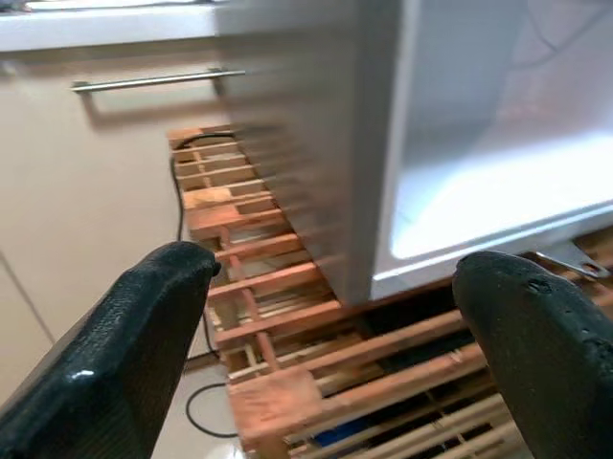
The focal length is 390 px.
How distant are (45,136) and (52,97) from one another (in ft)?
0.18

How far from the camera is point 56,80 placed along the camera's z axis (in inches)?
19.76

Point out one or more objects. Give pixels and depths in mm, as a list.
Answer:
- wooden rack [278,382]: 236 mm

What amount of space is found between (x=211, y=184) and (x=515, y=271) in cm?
43.2

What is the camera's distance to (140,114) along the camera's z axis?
558mm

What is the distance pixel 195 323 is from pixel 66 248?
2.092 feet

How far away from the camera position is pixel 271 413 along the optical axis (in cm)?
21.8

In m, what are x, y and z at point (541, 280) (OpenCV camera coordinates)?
(0.046, 0.011, 0.075)

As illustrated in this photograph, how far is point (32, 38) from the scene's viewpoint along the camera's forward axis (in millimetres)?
471

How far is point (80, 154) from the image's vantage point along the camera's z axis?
555 mm

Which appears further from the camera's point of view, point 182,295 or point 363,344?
point 363,344

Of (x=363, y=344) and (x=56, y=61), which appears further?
(x=56, y=61)

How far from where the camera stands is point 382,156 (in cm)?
20.5

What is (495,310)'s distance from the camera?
0.276 feet

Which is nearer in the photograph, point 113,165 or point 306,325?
point 306,325

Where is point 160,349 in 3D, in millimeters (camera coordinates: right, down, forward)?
(-27, 23, 70)

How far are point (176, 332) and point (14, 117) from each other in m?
0.58

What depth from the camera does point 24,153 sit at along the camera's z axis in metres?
0.53
